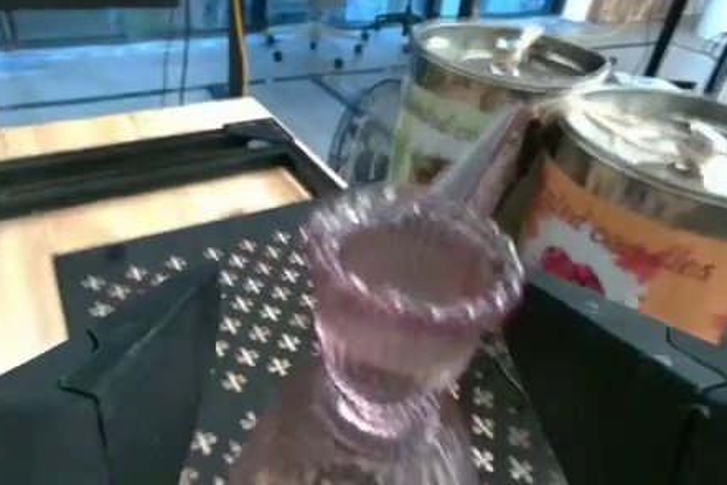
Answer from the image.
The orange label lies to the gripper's right.
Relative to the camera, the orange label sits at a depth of 131 mm.
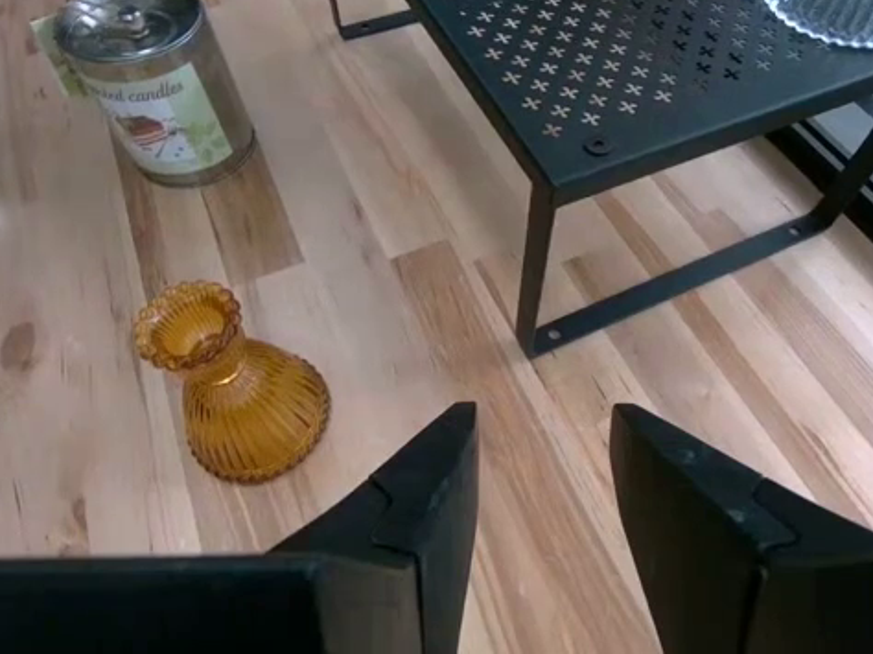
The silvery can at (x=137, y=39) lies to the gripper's left.
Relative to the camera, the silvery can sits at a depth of 307 mm.
